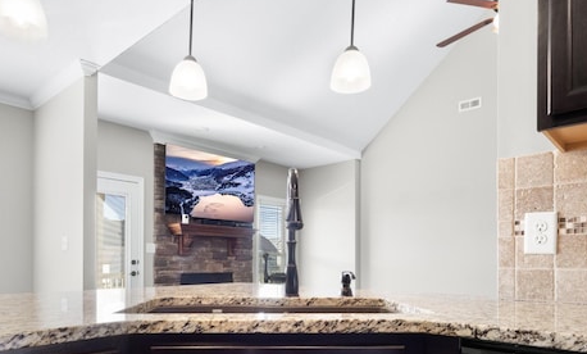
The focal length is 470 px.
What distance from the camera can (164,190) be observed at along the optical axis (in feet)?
16.8

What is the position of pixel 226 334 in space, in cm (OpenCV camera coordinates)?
(-14, 33, 97)

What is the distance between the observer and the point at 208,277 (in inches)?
214

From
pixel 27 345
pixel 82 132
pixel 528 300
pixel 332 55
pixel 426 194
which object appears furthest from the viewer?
pixel 426 194

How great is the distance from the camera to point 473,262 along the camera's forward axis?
4.98 metres

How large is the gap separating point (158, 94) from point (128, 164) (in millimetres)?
1200

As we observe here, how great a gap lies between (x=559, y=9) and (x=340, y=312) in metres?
0.97

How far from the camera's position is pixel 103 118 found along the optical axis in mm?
4602

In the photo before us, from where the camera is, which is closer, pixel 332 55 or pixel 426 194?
pixel 332 55

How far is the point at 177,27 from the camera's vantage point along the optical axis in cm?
360

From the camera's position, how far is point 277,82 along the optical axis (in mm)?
4556

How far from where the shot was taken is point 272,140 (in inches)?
212

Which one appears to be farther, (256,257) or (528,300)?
(256,257)

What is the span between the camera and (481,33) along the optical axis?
5.19 metres

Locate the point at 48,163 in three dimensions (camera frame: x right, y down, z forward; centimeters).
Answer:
(-190, -10, 370)

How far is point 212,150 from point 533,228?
4578mm

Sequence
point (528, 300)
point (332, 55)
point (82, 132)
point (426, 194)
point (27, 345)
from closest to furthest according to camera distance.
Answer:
point (27, 345)
point (528, 300)
point (82, 132)
point (332, 55)
point (426, 194)

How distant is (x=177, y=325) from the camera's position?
3.12 ft

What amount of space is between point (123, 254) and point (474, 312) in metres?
4.27

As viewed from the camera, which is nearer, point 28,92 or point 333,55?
point 28,92

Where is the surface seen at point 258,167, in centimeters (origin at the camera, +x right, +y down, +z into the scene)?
(-47, -12, 628)

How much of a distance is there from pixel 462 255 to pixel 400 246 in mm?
810

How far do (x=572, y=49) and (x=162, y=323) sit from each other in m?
1.06
